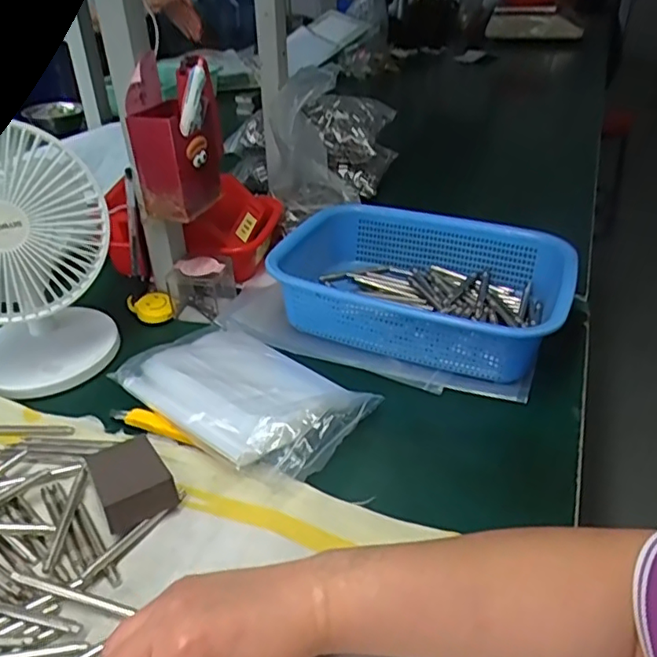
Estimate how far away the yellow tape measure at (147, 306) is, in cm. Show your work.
Opposite edges: (127, 307), (172, 307)
Real span ≈ 5.0 cm
Span in the image = 172 - 127 = 45 px
Focal length ≈ 600 px
Depth = focal length * real span / span in the image = 600 * 5.0 / 45 = 66.7 cm
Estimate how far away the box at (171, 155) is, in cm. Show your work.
Opposite edges: (153, 52), (180, 223)
Real span ≈ 17.0 cm
Span in the image = sqrt((180 - 153)^2 + (223 - 52)^2) = 173 px
Depth = focal length * real span / span in the image = 600 * 17.0 / 173 = 59.0 cm
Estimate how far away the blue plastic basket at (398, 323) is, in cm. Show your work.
Opposite edges: (267, 254), (568, 316)
Real span ≈ 31.4 cm
Span in the image = sqrt((568 - 267)^2 + (316 - 254)^2) = 307 px
Depth = focal length * real span / span in the image = 600 * 31.4 / 307 = 61.4 cm
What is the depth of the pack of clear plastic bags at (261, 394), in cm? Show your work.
Opposite edges: (129, 358), (334, 452)
Real span ≈ 19.8 cm
Span in the image = sqrt((334 - 129)^2 + (452 - 358)^2) = 226 px
Depth = focal length * real span / span in the image = 600 * 19.8 / 226 = 52.6 cm
